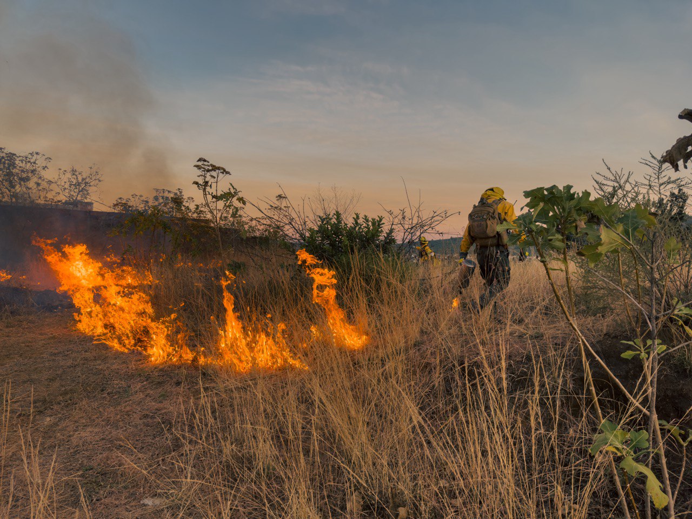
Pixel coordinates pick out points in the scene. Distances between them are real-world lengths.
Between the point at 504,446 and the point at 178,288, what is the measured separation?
6.08 m

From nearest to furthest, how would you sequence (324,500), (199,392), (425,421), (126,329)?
(324,500), (425,421), (199,392), (126,329)

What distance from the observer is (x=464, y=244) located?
590 centimetres

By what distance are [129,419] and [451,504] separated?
2.98m

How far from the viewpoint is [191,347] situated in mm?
5438

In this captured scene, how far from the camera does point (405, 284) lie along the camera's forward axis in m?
5.41

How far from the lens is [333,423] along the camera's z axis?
10.1 ft

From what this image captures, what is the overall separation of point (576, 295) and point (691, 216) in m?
1.50

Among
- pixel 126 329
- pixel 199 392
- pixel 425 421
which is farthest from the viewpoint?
pixel 126 329

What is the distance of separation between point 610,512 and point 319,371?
230 cm

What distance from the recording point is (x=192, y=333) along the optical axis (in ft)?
18.4

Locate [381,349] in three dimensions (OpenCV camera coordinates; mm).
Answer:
(331, 841, 3914)

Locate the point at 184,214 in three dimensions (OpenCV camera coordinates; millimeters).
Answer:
(-3124, -863, 8109)

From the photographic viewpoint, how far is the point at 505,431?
7.87ft

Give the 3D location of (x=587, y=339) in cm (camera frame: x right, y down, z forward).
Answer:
(209, 69, 362)

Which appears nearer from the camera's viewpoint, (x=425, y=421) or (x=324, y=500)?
(x=324, y=500)

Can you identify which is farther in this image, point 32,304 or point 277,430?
point 32,304

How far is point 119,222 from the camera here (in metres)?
11.1

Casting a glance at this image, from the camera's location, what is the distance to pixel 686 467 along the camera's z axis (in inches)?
101

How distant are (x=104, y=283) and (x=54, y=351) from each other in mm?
1304

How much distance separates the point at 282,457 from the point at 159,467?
92 cm

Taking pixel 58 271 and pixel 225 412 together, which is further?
pixel 58 271

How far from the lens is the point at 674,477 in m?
2.53
